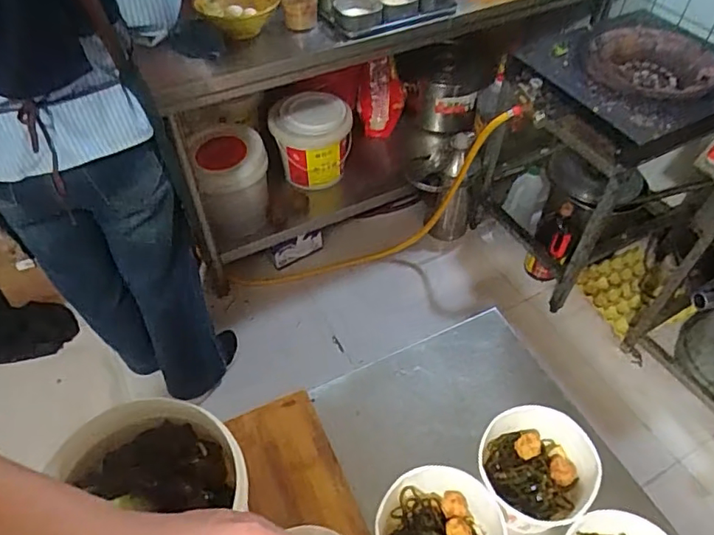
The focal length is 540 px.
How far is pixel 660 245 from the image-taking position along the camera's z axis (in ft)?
5.87

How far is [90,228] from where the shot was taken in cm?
105.1

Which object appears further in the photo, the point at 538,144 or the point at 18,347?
the point at 538,144

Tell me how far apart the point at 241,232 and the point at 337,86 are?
0.60 metres

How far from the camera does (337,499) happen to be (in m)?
0.59

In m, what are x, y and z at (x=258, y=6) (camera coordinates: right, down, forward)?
(-0.232, -0.615, 1.281)

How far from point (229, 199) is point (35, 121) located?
2.384ft

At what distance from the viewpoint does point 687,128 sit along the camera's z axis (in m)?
1.21

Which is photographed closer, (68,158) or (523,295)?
(68,158)

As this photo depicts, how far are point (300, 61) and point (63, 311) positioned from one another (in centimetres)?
112.4

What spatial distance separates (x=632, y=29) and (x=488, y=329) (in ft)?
3.53

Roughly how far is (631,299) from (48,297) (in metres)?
1.84

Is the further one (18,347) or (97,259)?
(18,347)

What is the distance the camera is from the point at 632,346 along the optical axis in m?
1.60

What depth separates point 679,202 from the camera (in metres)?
1.75

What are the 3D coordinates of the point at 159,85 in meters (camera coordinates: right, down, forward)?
(-0.414, -0.383, 1.144)

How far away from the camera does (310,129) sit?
5.549ft

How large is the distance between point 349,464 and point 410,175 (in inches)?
47.86

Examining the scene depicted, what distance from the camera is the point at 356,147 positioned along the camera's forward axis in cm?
183.7

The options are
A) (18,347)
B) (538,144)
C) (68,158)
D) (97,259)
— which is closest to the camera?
(68,158)

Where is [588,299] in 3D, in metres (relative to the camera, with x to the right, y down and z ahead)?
(0.722, 0.100, 1.702)

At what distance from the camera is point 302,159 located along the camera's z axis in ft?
5.65

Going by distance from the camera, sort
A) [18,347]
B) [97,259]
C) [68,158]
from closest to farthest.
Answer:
[68,158]
[97,259]
[18,347]
